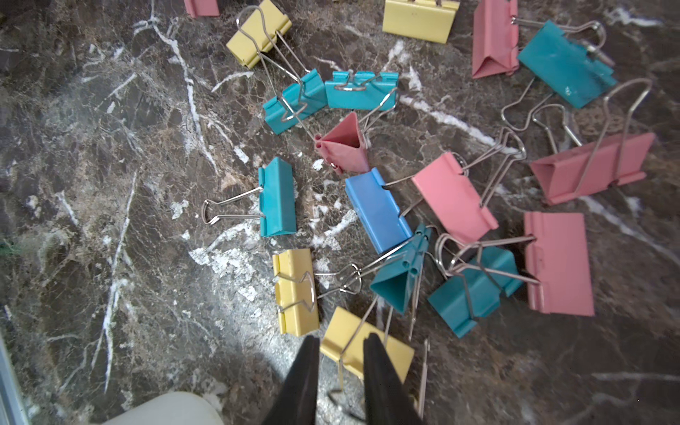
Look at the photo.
Is the blue binder clip at pixel (357, 90) within reach for the gripper fingertips if they can only go 0.1m in a straight line?
Options: No | Yes
=> No
Are my jaws positioned on the right of the yellow clip at pixel (421, 20)?
Options: Yes | No
=> No
In the image, does the blue binder clip at pixel (357, 90) appear up or down from the yellow clip at pixel (421, 20)?
Options: up | down
=> down
